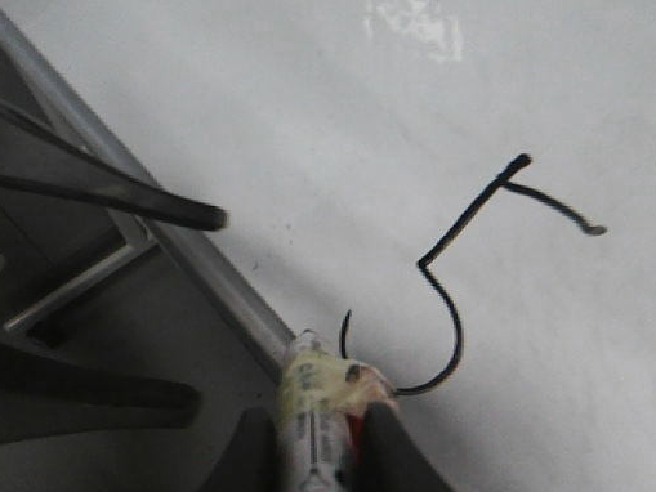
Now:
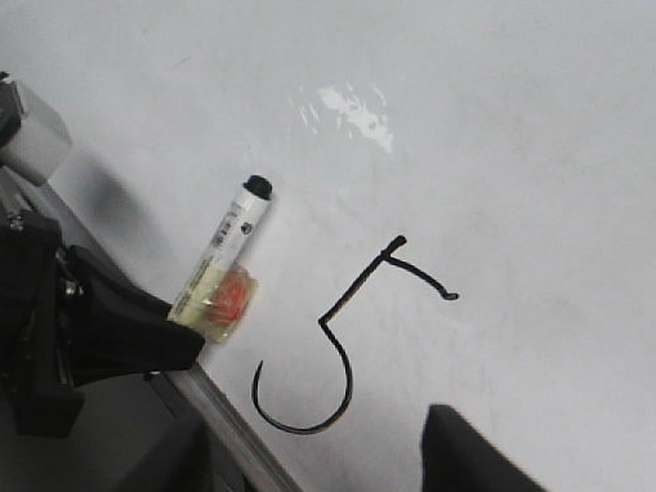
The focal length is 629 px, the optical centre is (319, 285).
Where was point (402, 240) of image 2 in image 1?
[526, 159]
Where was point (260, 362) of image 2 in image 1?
[348, 311]
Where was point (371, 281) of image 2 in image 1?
[485, 213]
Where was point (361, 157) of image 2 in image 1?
[468, 53]
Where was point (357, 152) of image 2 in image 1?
[463, 47]
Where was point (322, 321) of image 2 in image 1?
[422, 263]
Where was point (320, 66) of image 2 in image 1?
out of view
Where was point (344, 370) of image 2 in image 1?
[452, 322]
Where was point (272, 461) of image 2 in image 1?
hidden
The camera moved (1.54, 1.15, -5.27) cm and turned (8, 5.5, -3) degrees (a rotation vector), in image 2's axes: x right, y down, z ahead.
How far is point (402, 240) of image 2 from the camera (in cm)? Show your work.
Same point in image 1: (526, 159)
Lens distortion: small
With the camera's turn undone = (526, 159) rotated by (-8, -5.5, 3) degrees = (462, 259)
Shift in x = 462 − 402 = 60 px
Pixels from centre = 462 − 319 = 143 px
Depth = (focal length × move right − pixels from centre × move ahead) ÷ shift = (629 × 1.54 − 143 × (-5.27)) ÷ 60 = (968.66 − (-753.61)) ÷ 60 = 1722.27 ÷ 60 = 28.7 cm
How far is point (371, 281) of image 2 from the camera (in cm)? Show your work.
Same point in image 1: (485, 213)
Lens distortion: small
With the camera's turn undone = (485, 213) rotated by (-8, -5.5, 3) degrees = (422, 309)
Shift in x = 422 − 371 = 51 px
Pixels from centre = 422 − 319 = 103 px
Depth = (focal length × move right − pixels from centre × move ahead) ÷ shift = (629 × 1.54 − 103 × (-5.27)) ÷ 51 = (968.66 − (-542.81)) ÷ 51 = 1511.47 ÷ 51 = 29.6 cm
